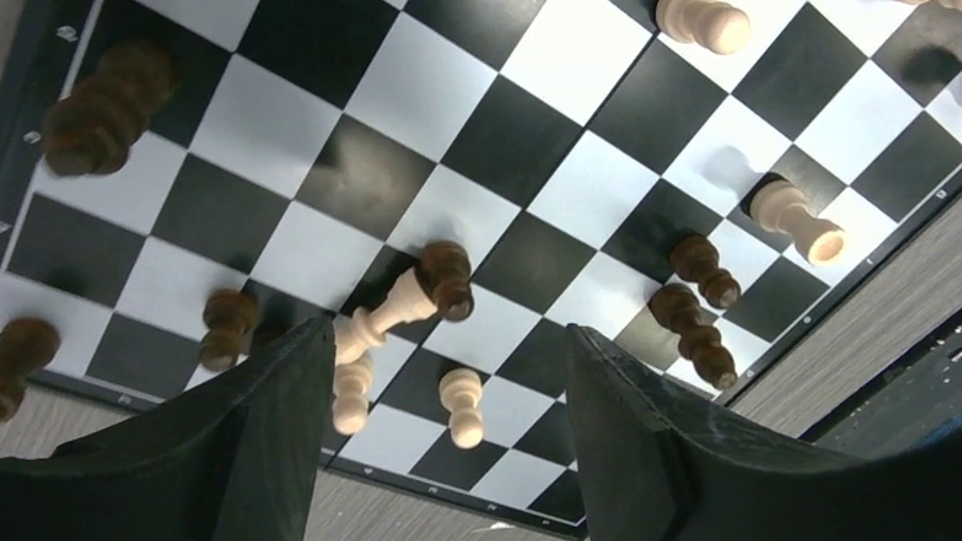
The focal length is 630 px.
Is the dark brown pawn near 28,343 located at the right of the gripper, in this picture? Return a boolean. false
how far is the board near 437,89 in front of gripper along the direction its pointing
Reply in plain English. Estimated 2.6 inches.
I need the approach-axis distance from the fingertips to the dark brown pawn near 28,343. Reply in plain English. 0.8 inches in the pointing direction.
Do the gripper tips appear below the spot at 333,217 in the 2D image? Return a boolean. True.
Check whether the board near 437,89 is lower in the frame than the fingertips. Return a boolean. False.
